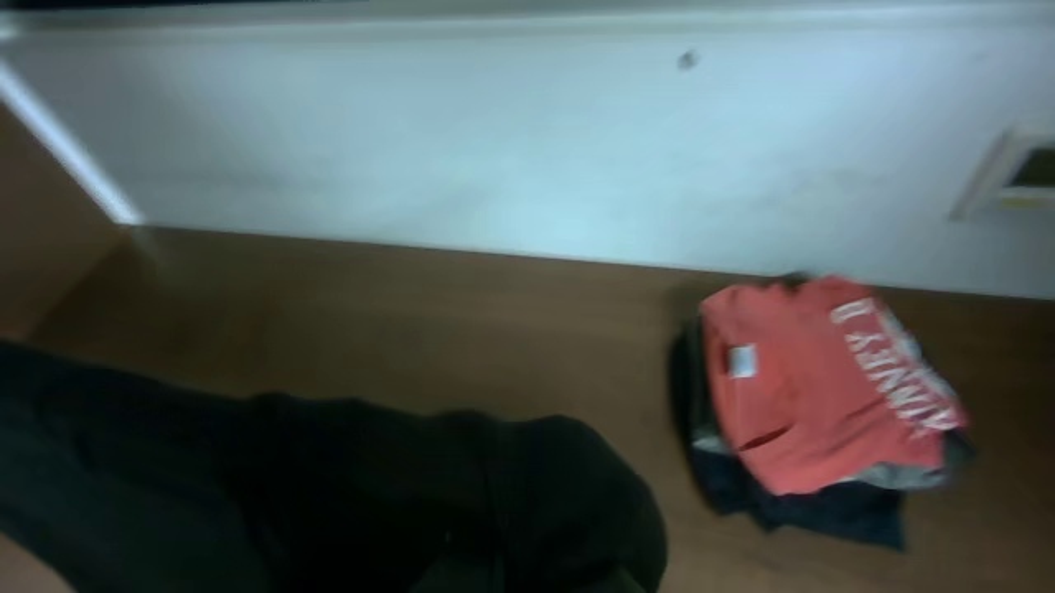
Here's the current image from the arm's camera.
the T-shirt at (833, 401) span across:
24 cm
